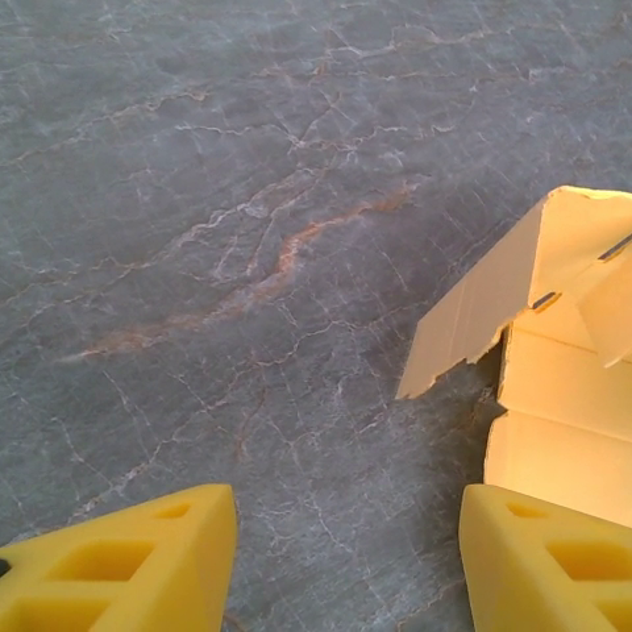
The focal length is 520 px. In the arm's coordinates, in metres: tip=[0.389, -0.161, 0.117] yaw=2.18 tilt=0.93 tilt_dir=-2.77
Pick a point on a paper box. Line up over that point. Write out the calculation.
Paper box: at (627, 299)
Where the gripper would land: (264, 535)
Gap right in the image ~ 0.098 m
Gap up in the image ~ 0.066 m
Image right, in the arm's axes = (cos(yaw), sin(yaw)) = (cos(2.18), sin(2.18)) = (-0.572, 0.820)
Image up, in the arm's axes = (-sin(yaw), cos(yaw)) = (-0.820, -0.572)
Move = gap right * image right + gap up * image up = 0.098 * (-0.572, 0.820) + 0.066 * (-0.820, -0.572) = (-0.110, 0.043) m
Goal = tip + move = (0.389, -0.161) + (-0.110, 0.043) = (0.279, -0.118) m
Length of the move = sqrt((-0.110)**2 + 0.043**2) = 0.118 m
Lined up before the move (within 0.02 m)? 0.118 >= 0.02, so no
